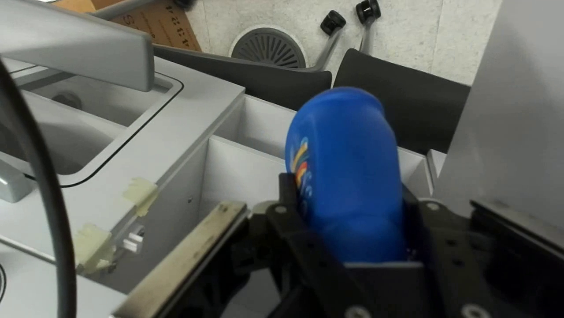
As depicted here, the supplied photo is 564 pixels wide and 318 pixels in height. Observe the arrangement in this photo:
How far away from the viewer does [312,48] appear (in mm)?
888

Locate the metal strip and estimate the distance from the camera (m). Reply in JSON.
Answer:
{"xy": [183, 260], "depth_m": 0.097}

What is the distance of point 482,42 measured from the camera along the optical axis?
2.537 ft

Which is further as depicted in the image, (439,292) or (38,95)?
(38,95)

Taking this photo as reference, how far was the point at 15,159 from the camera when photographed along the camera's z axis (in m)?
0.239

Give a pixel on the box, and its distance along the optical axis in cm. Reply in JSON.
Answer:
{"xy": [153, 26], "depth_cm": 79.0}

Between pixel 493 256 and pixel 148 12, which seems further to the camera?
pixel 148 12

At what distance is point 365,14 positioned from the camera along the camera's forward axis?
2.545ft

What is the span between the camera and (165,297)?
3.24 inches

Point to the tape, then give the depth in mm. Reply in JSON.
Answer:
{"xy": [141, 191], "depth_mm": 246}

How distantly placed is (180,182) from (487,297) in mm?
269

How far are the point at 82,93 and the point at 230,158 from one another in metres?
0.208

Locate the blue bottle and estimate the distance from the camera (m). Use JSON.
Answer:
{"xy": [346, 149], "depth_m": 0.141}

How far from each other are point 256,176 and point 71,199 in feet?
0.562

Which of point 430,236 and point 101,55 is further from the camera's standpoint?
point 101,55

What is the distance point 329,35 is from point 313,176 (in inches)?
30.05

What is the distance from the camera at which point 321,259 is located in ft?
0.293

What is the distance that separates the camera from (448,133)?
40.6 centimetres

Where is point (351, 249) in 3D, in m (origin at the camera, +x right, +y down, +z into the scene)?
(0.027, 0.034, 0.122)

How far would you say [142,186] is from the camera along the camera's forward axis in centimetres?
25.0

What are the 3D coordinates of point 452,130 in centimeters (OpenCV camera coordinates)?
(21.5, -3.5, 40.5)
